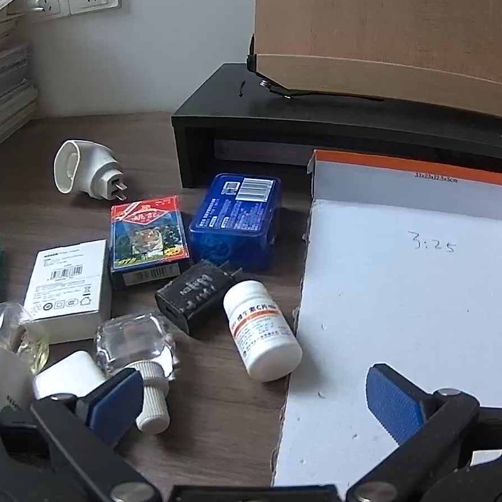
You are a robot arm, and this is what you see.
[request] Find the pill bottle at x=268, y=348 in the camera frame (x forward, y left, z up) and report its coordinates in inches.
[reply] (8.6, -0.3, -1.6)
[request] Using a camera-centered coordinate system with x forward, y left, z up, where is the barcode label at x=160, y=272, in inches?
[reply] (11.7, 2.7, 0.0)
